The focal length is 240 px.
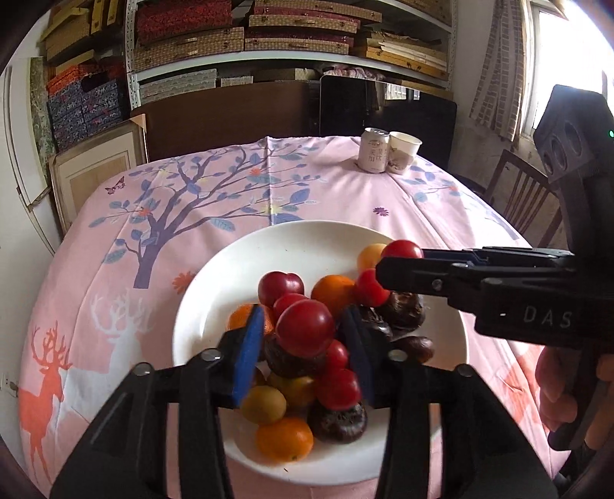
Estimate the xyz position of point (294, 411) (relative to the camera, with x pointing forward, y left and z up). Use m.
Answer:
(0.135, 0.006, -0.108)

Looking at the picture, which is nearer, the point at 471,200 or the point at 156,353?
the point at 156,353

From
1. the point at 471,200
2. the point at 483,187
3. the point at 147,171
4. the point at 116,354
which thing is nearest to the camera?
the point at 116,354

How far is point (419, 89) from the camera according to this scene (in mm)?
1054

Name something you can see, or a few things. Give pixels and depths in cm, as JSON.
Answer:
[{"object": "paper cup", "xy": [402, 151], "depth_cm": 44.3}, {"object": "white plate", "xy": [269, 245], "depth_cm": 25.5}, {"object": "orange", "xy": [284, 439], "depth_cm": 10.9}, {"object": "red tomato", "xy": [305, 327], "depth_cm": 10.6}, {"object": "table", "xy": [200, 245], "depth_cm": 28.5}]

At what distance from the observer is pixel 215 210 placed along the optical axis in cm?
34.8

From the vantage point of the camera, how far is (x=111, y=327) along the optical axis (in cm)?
18.5

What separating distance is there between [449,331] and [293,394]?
153 mm

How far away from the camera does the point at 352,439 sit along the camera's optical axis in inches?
4.77

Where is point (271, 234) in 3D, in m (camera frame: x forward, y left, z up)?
(0.258, 0.036, 0.020)

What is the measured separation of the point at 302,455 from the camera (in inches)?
4.25

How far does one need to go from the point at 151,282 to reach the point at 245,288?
0.123 meters

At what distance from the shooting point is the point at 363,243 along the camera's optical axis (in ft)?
0.868

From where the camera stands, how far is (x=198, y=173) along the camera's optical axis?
447 mm

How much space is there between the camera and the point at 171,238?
0.964 feet

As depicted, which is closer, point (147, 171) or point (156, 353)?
point (156, 353)

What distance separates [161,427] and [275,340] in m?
0.095

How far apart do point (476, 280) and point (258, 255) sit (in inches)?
8.25
